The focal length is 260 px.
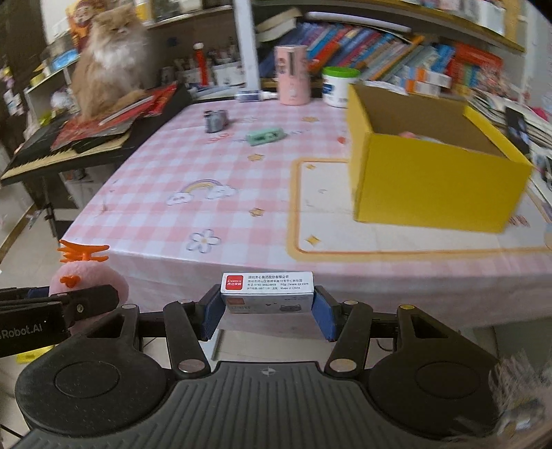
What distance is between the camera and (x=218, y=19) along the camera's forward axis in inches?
29.16

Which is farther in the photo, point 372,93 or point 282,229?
point 372,93

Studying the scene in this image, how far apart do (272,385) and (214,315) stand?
0.06 metres

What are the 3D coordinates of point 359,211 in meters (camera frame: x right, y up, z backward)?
(0.110, 0.021, -0.293)

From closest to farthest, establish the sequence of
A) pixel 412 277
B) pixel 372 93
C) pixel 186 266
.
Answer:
1. pixel 412 277
2. pixel 186 266
3. pixel 372 93

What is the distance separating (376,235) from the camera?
11.33 inches

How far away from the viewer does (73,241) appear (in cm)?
32.7

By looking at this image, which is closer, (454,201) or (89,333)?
(89,333)

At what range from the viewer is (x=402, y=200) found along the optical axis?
0.27 metres

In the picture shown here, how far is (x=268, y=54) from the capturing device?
66.7cm

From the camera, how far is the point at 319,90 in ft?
2.21

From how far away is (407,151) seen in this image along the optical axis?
0.22 m

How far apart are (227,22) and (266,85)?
39.5cm

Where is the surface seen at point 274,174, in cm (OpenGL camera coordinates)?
(1.2, 8.6, -39.3)

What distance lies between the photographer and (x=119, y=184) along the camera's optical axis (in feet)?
1.40

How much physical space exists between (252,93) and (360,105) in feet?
1.54

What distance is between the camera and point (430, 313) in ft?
0.91

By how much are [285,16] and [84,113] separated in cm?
65.9

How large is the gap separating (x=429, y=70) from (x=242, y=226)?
764mm

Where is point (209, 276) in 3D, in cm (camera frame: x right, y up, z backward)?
(-6.6, -5.4, -29.1)

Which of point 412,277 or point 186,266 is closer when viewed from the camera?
point 412,277

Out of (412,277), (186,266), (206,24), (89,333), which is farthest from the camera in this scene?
(206,24)

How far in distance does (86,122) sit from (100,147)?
0.15 metres
